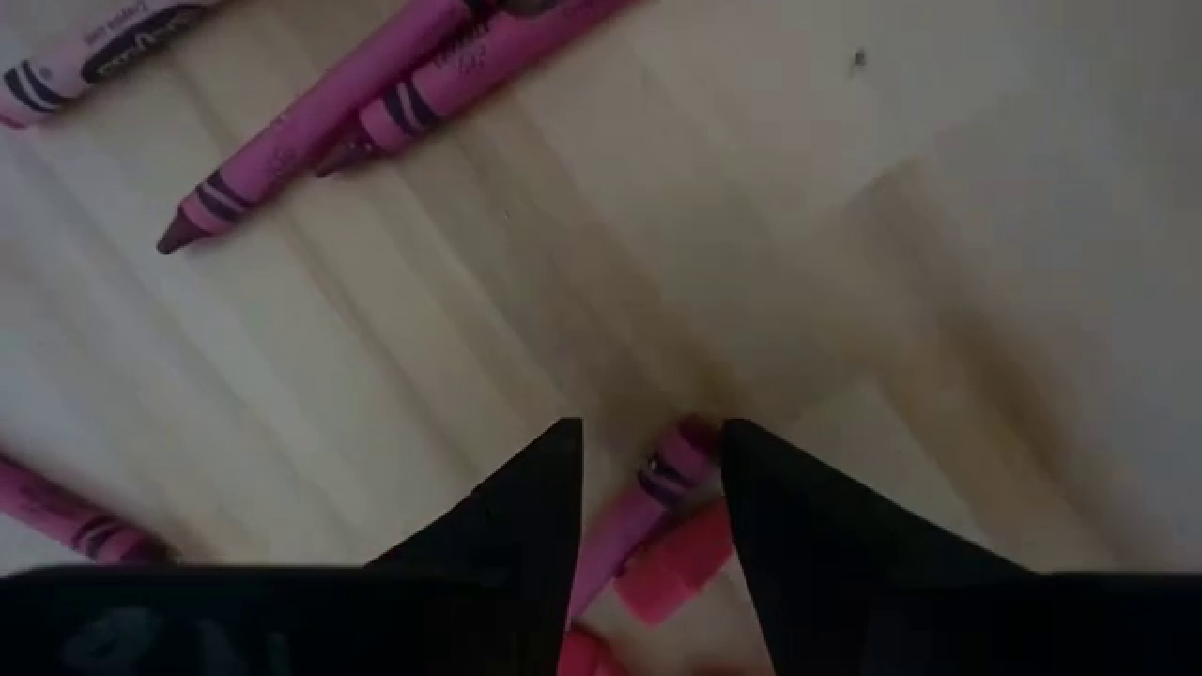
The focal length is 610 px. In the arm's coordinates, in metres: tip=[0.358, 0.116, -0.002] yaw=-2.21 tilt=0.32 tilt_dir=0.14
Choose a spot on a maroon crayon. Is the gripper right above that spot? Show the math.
Maroon crayon: pixel (662, 479)
Going straight down, the gripper lands at: (661, 449)
Gap right in the image ~ 0.001 m
Gap up in the image ~ -0.003 m
Image right, in the arm's axes = (cos(yaw), sin(yaw)) = (cos(-2.21), sin(-2.21)) = (-0.597, -0.803)
Image up, in the arm's axes = (-sin(yaw), cos(yaw)) = (0.803, -0.597)
Move = gap right * image right + gap up * image up = 0.001 * (-0.597, -0.803) + (-0.003) * (0.803, -0.597) = (-0.003, 0.001) m
Goal = tip + move = (0.358, 0.116) + (-0.003, 0.001) = (0.355, 0.117) m
Distance to move = sqrt((-0.003)**2 + 0.001**2) = 0.003 m
Lined up (within 0.02 m)? 0.003 < 0.02, so yes
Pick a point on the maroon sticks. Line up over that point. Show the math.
Maroon sticks: pixel (310, 147)
Going straight down, the gripper lands at: (661, 449)
Gap right in the image ~ -0.061 m
Gap up in the image ~ 0.054 m
Image right, in the arm's axes = (cos(yaw), sin(yaw)) = (cos(-2.21), sin(-2.21)) = (-0.597, -0.803)
Image up, in the arm's axes = (-sin(yaw), cos(yaw)) = (0.803, -0.597)
Move = gap right * image right + gap up * image up = -0.061 * (-0.597, -0.803) + 0.054 * (0.803, -0.597) = (0.080, 0.017) m
Goal = tip + move = (0.358, 0.116) + (0.080, 0.017) = (0.438, 0.133) m
Distance to move = sqrt(0.080**2 + 0.017**2) = 0.082 m
Lined up before the move (within 0.02 m)? 0.082 >= 0.02, so no
